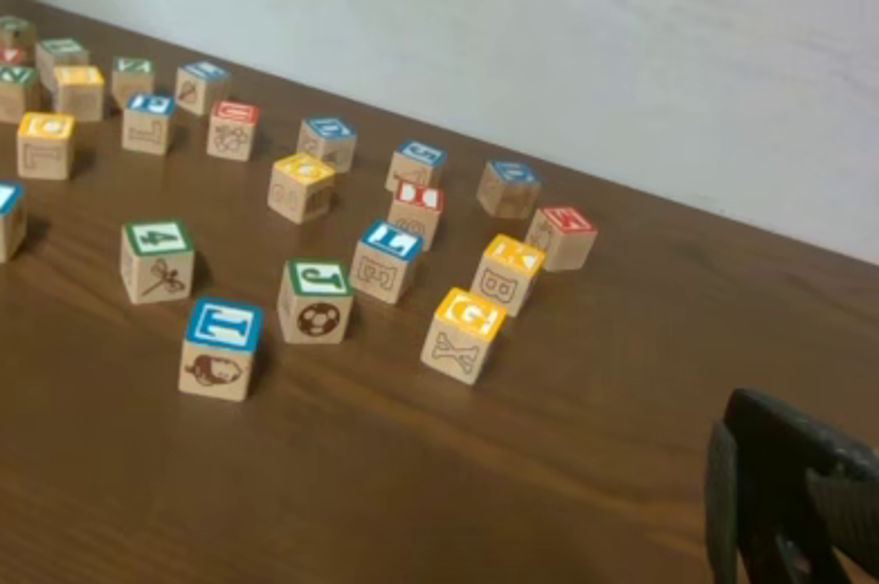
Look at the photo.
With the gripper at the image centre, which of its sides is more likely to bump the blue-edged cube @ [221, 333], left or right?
left
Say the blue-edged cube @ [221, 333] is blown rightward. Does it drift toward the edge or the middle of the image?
the middle
